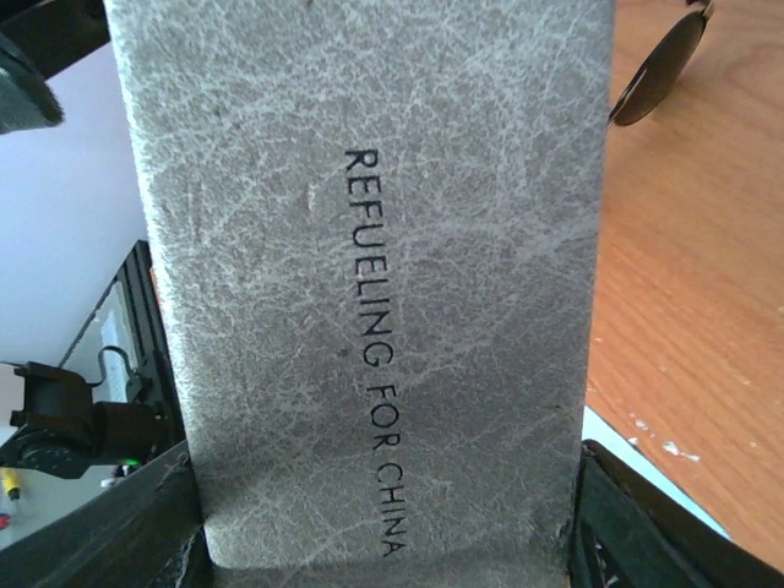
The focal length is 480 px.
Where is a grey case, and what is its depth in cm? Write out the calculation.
Position in the image: (371, 174)
Opposite edges: (161, 294), (591, 294)
Apparent span = 591 − 161 = 430 px
Real span ≈ 6.5 cm
Depth = focal length × real span / apparent span = 480 × 6.5 / 430 = 7.3 cm
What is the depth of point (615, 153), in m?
0.28
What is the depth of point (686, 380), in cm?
22.9
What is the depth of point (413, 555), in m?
0.08
